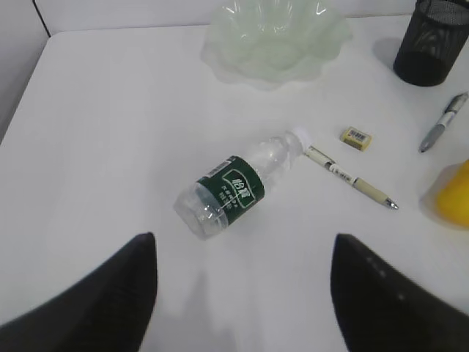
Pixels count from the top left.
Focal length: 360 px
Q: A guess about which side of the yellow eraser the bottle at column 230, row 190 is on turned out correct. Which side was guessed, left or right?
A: left
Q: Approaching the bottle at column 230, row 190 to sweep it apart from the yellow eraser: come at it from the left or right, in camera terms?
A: right
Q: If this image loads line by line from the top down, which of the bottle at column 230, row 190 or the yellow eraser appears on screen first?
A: the yellow eraser
